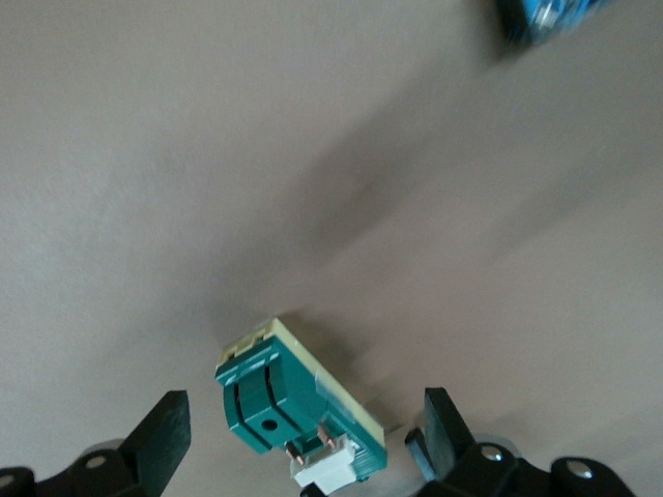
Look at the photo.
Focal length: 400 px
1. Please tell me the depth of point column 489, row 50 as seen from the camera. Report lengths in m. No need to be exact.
About 0.17 meters from the camera.
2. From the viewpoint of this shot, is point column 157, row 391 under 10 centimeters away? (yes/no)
no
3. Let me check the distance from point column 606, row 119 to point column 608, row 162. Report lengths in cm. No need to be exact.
approx 2 centimeters
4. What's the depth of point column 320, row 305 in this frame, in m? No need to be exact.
0.23 meters.
